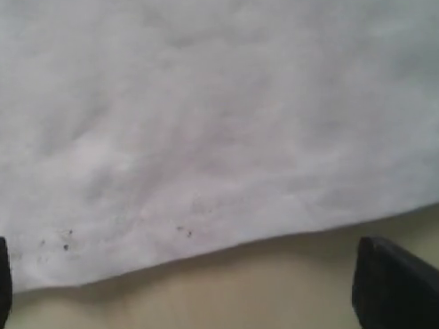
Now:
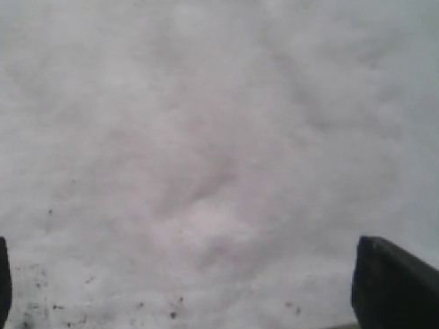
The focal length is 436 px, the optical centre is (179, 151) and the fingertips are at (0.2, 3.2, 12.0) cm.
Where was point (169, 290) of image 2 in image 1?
[61, 225]
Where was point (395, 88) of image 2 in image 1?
out of view
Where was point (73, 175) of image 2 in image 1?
out of view
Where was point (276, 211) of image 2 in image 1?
[152, 135]
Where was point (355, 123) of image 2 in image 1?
[214, 33]
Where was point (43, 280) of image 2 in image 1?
out of view
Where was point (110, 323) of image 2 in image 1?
[18, 262]
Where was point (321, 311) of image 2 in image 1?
[212, 232]
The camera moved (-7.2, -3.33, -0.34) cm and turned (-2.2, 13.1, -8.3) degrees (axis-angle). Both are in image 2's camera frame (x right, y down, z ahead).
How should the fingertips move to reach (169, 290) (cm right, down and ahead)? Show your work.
In image 1: (61, 225)
Lens distortion: small
With the camera's turn undone = (61, 225) rotated by (2.2, -13.1, 8.3) degrees = (-63, 187)
Parallax in x = -63 - 169 = -232 px
Pixels from centre = -63 - 179 = -242 px
Depth = (focal length * move right - pixels from centre * move ahead) / parallax = (436 * (-7.2) - (-242) * (-0.34)) / (-232) = (-3139.2 - 82.28) / (-232) = -3221.48 / (-232) = 13.9 cm
Right of the camera = (x - centre x) * depth / focal length = (169 - 179) * 13.9 / 436 = -0.3 cm
Down from the camera = (y - centre y) * depth / focal length = (290 - 151) * 13.9 / 436 = 4.4 cm
From the fingertips = (right, down, depth) - fingertips = (-0.3, 4.4, 13.9) - (0.2, 3.2, 12.0) = (-0.5, 1.2, 1.9) cm
Would the fingertips close on that exact spot? no
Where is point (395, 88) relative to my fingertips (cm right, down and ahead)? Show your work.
In image 1: out of view, so can't triangulate
Depth by eye ~ 14.1 cm
Right of the camera = (x - centre x) * depth / focal length = (395 - 179) * 14.1 / 436 = 7.0 cm
Down from the camera = (y - centre y) * depth / focal length = (88 - 151) * 14.1 / 436 = -2.0 cm
From the fingertips = (right, down, depth) - fingertips = (7.0, -2.0, 14.1) - (0.2, 3.2, 12.0) = (6.8, -5.2, 2.1) cm
Would the fingertips close on that exact spot? no
